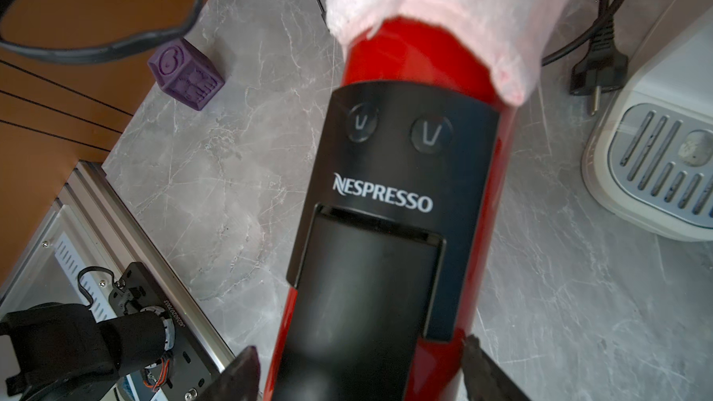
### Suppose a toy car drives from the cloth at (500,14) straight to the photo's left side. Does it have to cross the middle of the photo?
yes

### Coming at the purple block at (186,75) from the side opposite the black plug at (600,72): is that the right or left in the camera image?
left

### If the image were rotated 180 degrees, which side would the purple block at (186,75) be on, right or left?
right

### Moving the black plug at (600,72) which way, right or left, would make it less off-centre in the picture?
left

